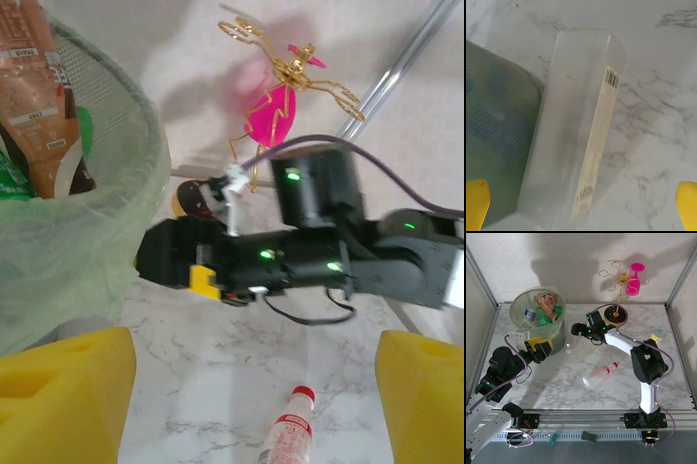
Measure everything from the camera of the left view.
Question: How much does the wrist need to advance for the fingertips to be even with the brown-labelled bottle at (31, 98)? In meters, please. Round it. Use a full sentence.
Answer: Along where the gripper points, the separation between its tips and the brown-labelled bottle at (31, 98) is 0.14 m.

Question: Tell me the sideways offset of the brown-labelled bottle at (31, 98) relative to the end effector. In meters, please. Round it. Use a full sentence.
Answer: To line the gripper up with the brown-labelled bottle at (31, 98), it needs to move 0.12 m left.

